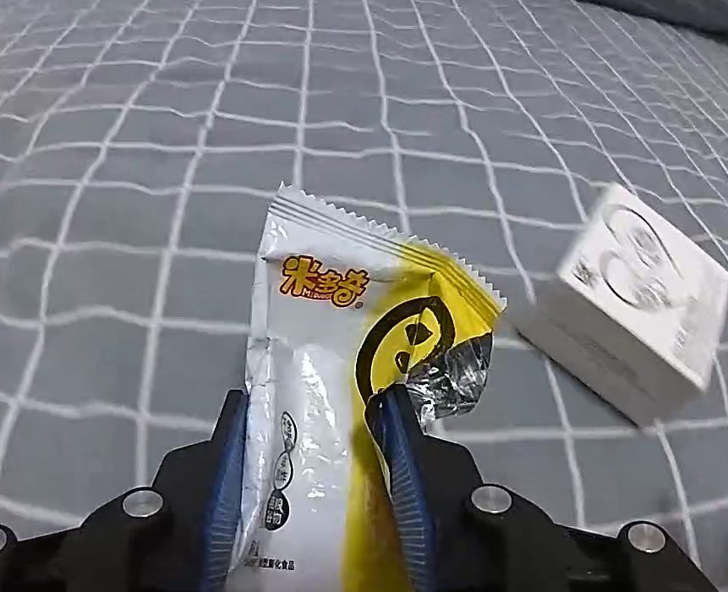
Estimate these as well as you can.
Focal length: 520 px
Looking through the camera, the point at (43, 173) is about 21cm away.
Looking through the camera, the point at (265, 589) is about 10cm away.
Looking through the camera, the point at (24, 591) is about 6cm away.
